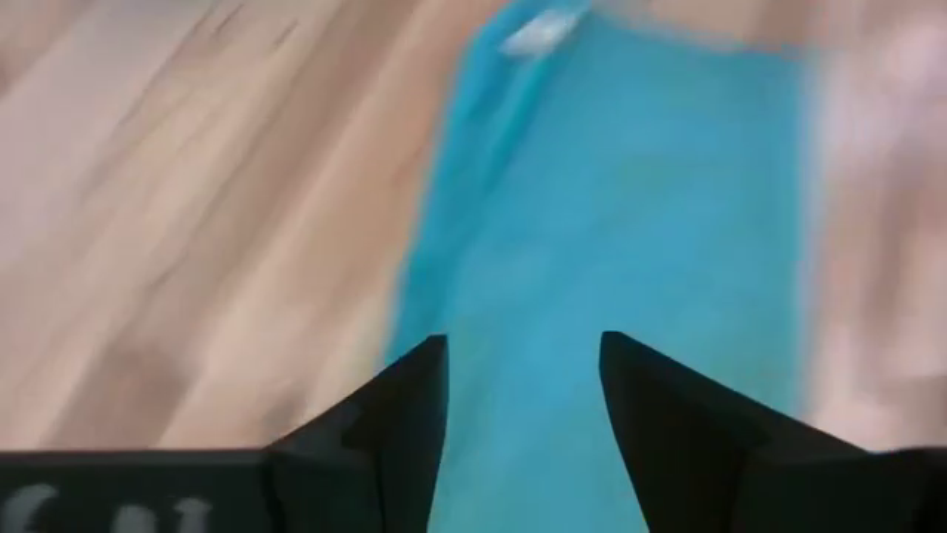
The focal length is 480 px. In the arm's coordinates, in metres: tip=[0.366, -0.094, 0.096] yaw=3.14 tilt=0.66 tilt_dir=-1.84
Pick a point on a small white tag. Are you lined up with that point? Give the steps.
Small white tag: pixel (543, 31)
Going straight down, the gripper lands at: (455, 380)
Offset right in the image ≈ 0.046 m
Offset up in the image ≈ 0.184 m
Image right, in the arm's axes = (cos(yaw), sin(yaw)) = (cos(3.14), sin(3.14)) = (-1.000, 0.002)
Image up, in the arm's axes = (-sin(yaw), cos(yaw)) = (-0.002, -1.000)
Move = offset right * image right + offset up * image up = 0.046 * (-1.000, 0.002) + 0.184 * (-0.002, -1.000) = (-0.046, -0.184) m
Goal = tip + move = (0.366, -0.094) + (-0.046, -0.184) = (0.320, -0.278) m
Length of the move = sqrt((-0.046)^2 + (-0.184)^2) = 0.190 m
Lined up (within 0.02 m)? 0.190 >= 0.02, so no
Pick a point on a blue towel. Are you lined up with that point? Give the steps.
Blue towel: pixel (613, 215)
Going straight down, the gripper lands at: (455, 380)
Offset right in the image ≈ 0.078 m
Offset up in the image ≈ 0.080 m
Image right, in the arm's axes = (cos(yaw), sin(yaw)) = (cos(3.14), sin(3.14)) = (-1.000, 0.002)
Image up, in the arm's axes = (-sin(yaw), cos(yaw)) = (-0.002, -1.000)
Move = offset right * image right + offset up * image up = 0.078 * (-1.000, 0.002) + 0.080 * (-0.002, -1.000) = (-0.078, -0.080) m
Goal = tip + move = (0.366, -0.094) + (-0.078, -0.080) = (0.288, -0.174) m
Length of the move = sqrt((-0.078)^2 + (-0.080)^2) = 0.112 m
Lined up (within 0.02 m)? 0.112 >= 0.02, so no
